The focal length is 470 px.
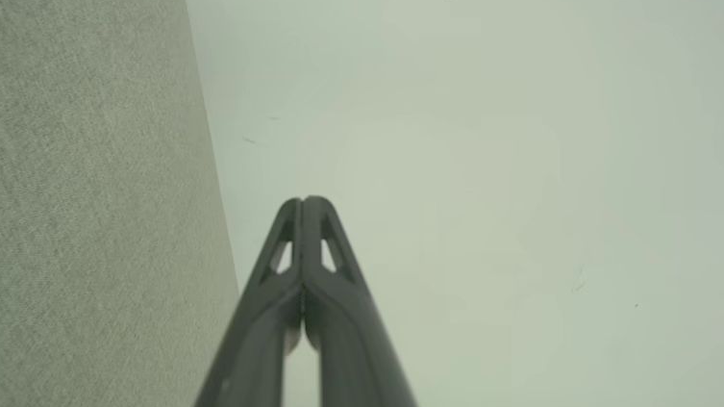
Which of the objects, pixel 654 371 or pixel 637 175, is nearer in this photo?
pixel 637 175

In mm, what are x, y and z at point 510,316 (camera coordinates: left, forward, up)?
(-190, 634, -146)

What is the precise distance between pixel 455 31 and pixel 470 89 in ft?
0.20

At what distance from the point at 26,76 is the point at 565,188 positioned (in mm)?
533

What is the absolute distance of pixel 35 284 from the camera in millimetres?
181

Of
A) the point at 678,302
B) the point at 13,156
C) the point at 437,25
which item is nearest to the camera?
the point at 13,156

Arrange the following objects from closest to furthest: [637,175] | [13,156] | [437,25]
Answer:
[13,156]
[437,25]
[637,175]

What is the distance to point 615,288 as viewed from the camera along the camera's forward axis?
62.5 cm

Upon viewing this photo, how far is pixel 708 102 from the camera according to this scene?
0.53 meters

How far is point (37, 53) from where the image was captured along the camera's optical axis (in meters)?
0.18

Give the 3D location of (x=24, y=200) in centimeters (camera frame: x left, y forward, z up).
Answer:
(14.0, 17.5, 0.1)

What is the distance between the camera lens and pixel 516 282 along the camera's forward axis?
61.1 centimetres

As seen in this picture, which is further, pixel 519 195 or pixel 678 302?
pixel 678 302

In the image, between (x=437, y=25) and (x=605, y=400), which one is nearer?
(x=437, y=25)

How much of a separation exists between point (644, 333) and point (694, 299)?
0.07 metres

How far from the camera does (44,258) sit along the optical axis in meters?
0.19

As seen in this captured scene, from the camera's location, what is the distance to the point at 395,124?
520 millimetres

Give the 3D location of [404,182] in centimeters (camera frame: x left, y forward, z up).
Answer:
(-4.8, 55.4, 2.5)

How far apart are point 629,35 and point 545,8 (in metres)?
0.09

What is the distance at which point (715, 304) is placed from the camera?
64.2 cm

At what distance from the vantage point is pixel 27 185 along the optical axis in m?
0.18

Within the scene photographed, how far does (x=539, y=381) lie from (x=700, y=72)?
16.94 inches

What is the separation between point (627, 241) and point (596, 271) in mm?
51
